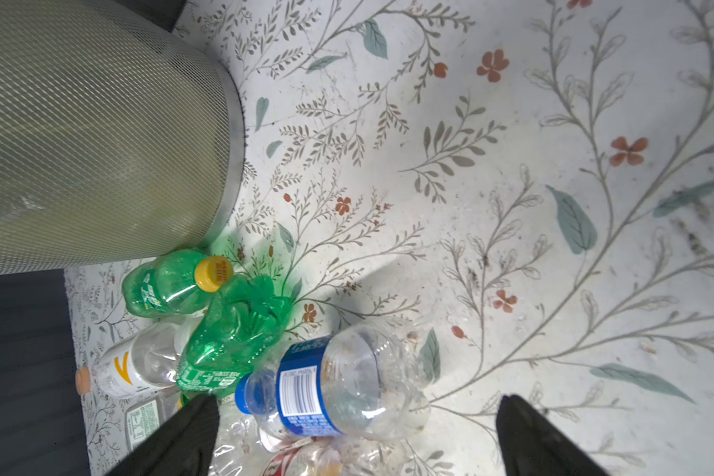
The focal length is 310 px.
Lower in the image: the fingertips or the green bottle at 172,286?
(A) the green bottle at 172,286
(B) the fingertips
(B) the fingertips

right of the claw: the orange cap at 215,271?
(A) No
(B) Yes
(A) No

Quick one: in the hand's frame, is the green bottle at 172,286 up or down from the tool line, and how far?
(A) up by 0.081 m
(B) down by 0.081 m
(B) down by 0.081 m

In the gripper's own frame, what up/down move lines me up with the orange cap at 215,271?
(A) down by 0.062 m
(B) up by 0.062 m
(A) down by 0.062 m

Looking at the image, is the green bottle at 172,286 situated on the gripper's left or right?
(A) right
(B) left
(B) left

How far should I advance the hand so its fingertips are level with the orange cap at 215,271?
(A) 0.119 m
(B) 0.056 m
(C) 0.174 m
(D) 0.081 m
(C) 0.174 m

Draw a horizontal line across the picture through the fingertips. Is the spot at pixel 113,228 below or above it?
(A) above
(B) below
(A) above

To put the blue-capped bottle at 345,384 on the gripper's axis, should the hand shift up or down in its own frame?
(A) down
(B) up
(A) down

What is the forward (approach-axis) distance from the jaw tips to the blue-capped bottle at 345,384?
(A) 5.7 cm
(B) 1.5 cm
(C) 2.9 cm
(A) 5.7 cm

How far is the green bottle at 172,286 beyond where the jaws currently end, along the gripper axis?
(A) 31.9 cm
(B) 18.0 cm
(B) 18.0 cm

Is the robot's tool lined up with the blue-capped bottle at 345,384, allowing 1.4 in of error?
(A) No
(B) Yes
(A) No

